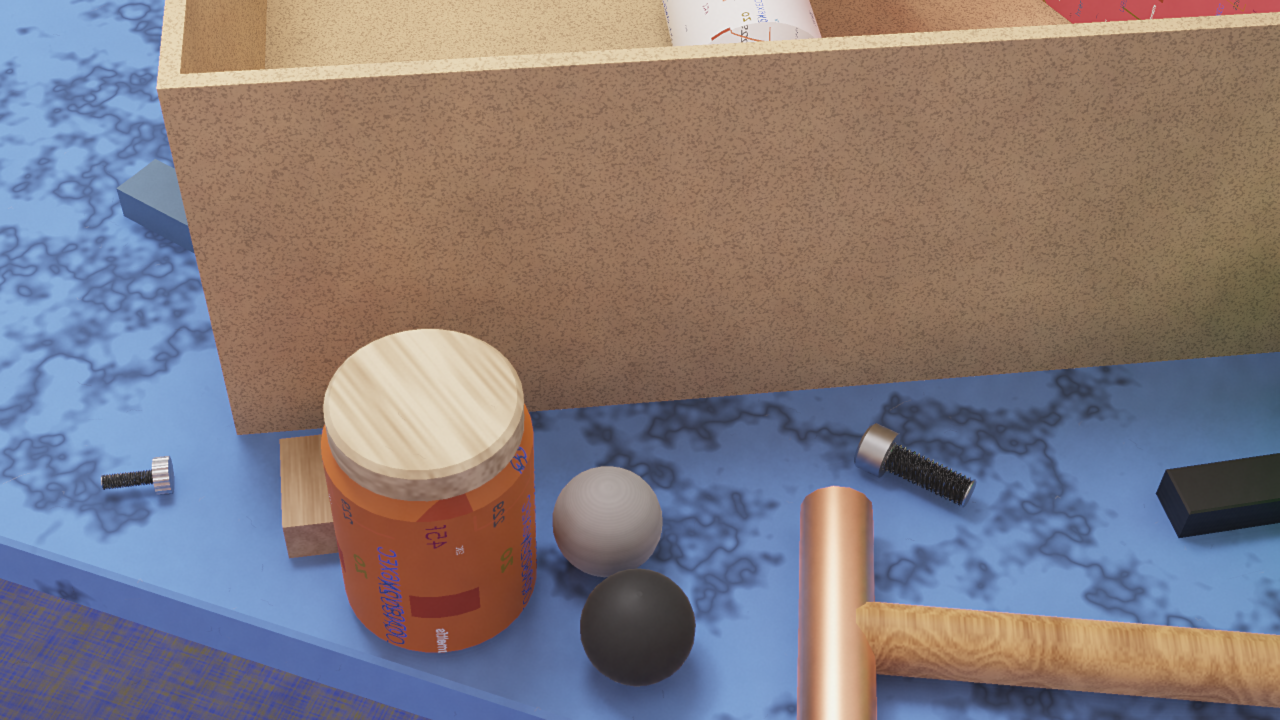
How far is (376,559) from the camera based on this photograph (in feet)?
1.789

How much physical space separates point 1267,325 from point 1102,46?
0.598 ft

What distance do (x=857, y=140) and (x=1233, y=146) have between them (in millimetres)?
142

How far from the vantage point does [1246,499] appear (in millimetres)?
622

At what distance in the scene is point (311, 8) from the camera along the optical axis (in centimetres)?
83.2

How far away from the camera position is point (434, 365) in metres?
0.542

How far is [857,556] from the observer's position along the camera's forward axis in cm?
58.9

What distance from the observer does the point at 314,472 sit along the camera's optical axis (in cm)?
61.5

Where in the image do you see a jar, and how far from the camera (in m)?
(431, 488), 0.516 m

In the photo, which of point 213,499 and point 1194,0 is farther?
point 1194,0

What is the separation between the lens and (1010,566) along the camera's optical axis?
619mm

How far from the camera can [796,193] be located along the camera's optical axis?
0.594 m

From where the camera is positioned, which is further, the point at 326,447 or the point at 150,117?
the point at 150,117

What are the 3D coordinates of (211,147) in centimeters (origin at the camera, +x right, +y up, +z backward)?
(-14.0, 6.9, -54.5)

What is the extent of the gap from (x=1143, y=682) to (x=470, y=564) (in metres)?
0.231

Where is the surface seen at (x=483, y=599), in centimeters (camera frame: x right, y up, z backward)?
(-5.3, -8.1, -56.5)

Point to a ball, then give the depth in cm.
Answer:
[637, 627], 55.3 cm

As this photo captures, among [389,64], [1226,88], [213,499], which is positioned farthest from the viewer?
[213,499]

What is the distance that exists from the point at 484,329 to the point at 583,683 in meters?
0.137
